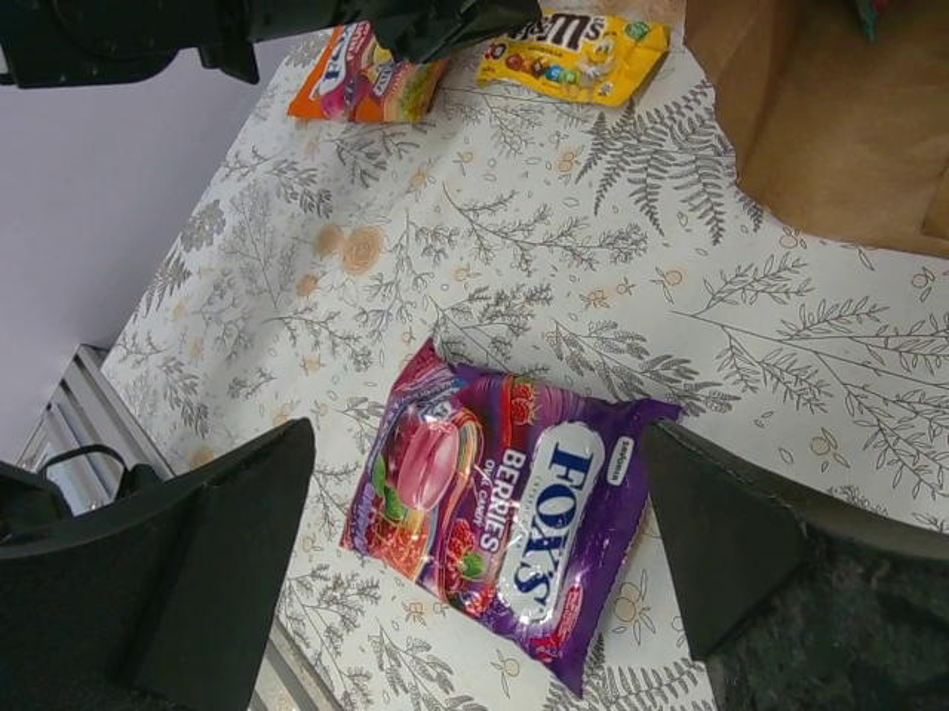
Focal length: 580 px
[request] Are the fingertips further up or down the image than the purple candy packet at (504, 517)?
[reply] In the image, the fingertips appear further up.
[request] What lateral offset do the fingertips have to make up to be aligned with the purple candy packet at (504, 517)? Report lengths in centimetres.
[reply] Estimate: 1.3 cm to the right.
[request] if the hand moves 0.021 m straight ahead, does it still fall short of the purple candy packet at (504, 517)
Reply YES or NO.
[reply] YES.
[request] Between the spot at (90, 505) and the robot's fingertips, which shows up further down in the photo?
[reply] In the photo, the spot at (90, 505) appears further down.
